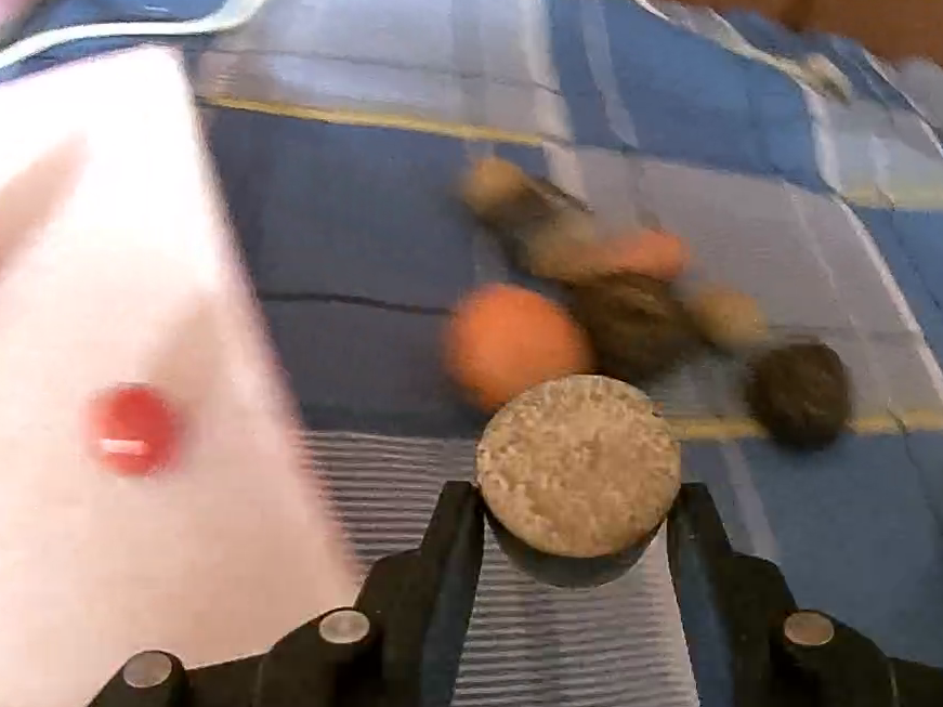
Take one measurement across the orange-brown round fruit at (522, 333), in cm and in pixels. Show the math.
Physical size ≈ 3.8 cm
Edges: (447, 364), (569, 315)
Apparent size = √((569 − 447)² + (364 − 315)²) = 131 px
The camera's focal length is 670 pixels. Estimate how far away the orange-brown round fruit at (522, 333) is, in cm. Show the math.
Distance = focal length × physical size ÷ apparent size = 670 × 3.8 ÷ 131 = 19.4 cm
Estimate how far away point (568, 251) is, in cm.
24.2
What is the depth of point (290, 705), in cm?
5.7
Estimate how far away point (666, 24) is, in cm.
38.3
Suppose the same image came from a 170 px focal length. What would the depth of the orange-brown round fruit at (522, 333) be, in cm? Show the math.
Distance = focal length × physical size ÷ apparent size = 170 × 3.8 ÷ 131 = 4.9 cm
